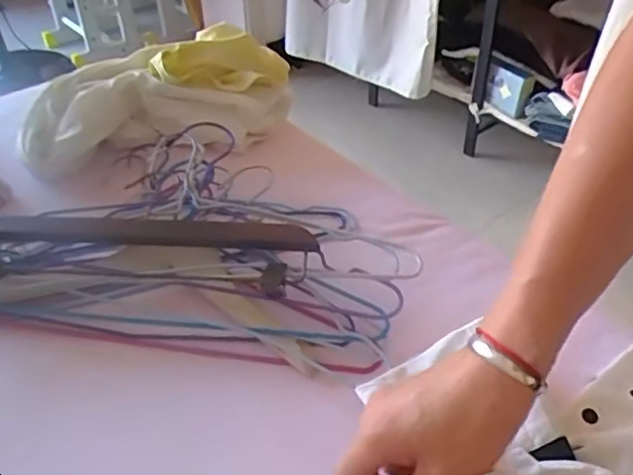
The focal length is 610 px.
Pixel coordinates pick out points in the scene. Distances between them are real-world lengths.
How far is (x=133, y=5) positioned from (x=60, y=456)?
204.7 cm

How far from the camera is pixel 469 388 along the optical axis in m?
0.314

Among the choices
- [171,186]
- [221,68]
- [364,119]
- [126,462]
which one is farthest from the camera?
[364,119]

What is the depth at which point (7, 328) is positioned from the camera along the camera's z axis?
524 millimetres

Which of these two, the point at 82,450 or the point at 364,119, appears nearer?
the point at 82,450

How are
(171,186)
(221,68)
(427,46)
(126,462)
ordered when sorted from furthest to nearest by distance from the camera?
(427,46), (221,68), (171,186), (126,462)

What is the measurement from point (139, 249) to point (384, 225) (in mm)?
243

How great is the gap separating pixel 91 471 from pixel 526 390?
1.038 feet

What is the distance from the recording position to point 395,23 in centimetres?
144.3

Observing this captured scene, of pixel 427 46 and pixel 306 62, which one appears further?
pixel 306 62

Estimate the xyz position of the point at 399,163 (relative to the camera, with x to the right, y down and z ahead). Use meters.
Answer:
(0.238, -0.211, 1.746)

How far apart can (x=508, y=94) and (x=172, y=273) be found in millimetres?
1096

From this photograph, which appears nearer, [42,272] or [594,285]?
[594,285]

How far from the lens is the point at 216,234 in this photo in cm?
52.9

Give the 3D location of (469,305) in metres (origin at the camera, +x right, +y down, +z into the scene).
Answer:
(0.136, 0.060, 0.542)

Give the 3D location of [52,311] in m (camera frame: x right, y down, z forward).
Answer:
(-0.228, 0.064, 0.528)

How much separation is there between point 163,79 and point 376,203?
0.928 feet

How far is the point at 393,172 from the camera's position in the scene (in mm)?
1743

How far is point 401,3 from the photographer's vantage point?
141.9 cm

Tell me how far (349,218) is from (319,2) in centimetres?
113.4

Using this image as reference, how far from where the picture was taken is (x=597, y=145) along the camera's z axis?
0.312 meters

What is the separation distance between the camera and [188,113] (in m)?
0.715

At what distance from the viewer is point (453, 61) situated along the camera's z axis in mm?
1559
